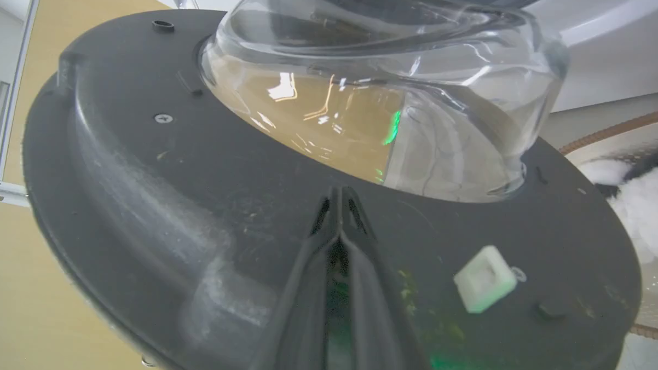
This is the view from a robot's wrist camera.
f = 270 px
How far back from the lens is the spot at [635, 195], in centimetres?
About 27.5 cm.
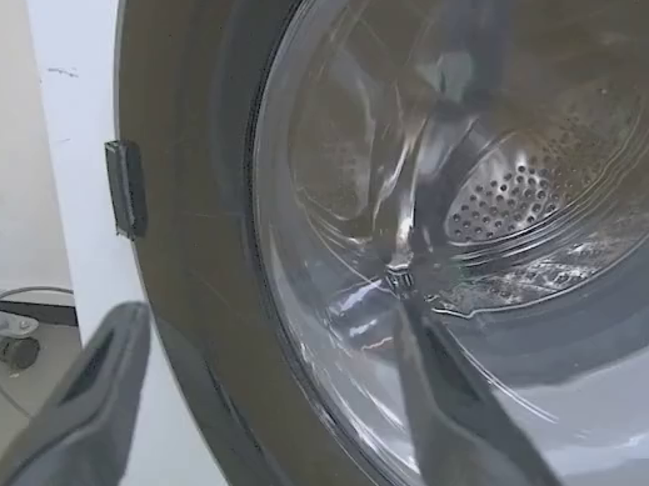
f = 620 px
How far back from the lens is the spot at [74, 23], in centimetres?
About 36.5 cm.
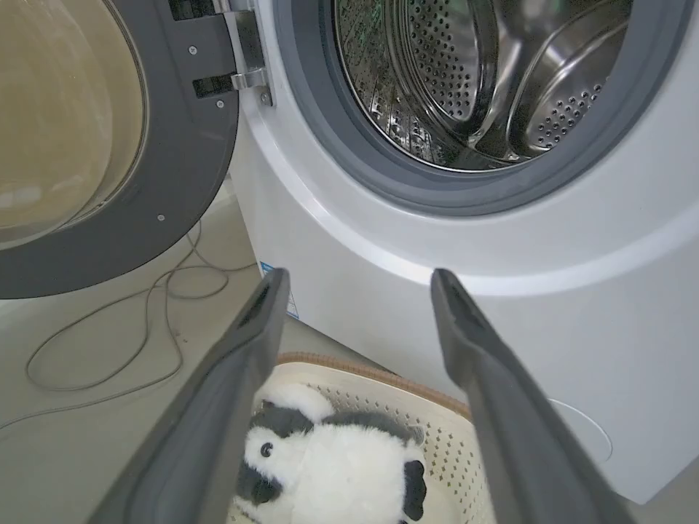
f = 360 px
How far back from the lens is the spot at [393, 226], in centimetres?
About 40.8 cm.
